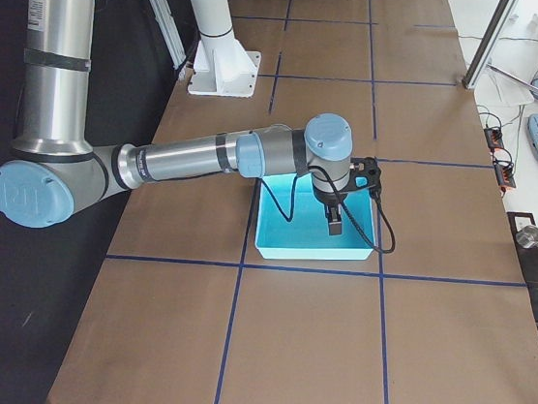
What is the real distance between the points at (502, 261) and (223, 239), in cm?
81.8
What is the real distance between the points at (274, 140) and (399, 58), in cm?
115.2
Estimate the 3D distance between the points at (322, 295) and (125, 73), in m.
0.988
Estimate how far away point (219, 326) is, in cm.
93.3
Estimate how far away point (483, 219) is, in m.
1.110
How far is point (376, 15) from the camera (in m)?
1.739
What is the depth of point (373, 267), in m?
1.019
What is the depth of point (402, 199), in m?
1.151
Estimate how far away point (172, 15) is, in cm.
128.7
